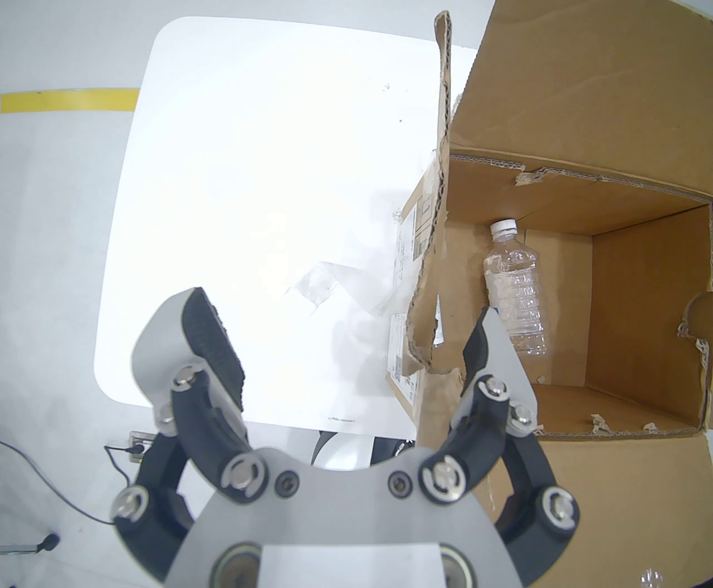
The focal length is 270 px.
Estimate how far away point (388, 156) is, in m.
0.379
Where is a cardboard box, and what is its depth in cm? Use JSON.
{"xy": [580, 131], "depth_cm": 18.1}
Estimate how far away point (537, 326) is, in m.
0.335
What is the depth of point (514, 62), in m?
0.140
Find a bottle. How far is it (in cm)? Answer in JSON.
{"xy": [511, 264], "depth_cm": 33.2}
